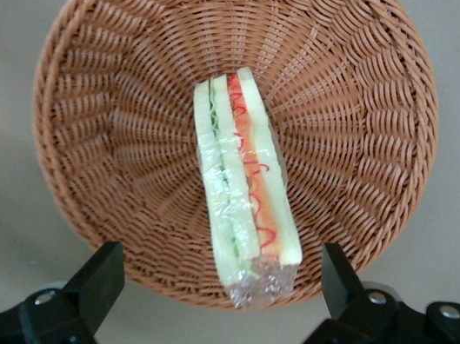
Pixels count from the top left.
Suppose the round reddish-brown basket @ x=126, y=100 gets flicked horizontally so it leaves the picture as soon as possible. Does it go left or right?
Left

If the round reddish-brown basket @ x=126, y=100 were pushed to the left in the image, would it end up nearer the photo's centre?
No

